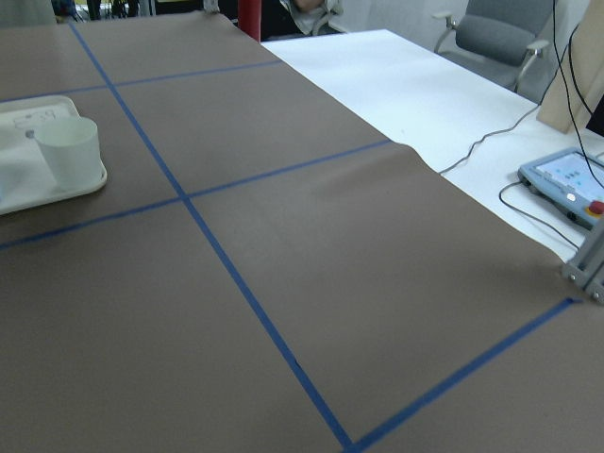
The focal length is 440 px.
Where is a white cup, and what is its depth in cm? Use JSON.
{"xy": [68, 141], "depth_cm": 60.0}
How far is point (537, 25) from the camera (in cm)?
222.6
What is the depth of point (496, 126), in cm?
112.9
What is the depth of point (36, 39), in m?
1.02
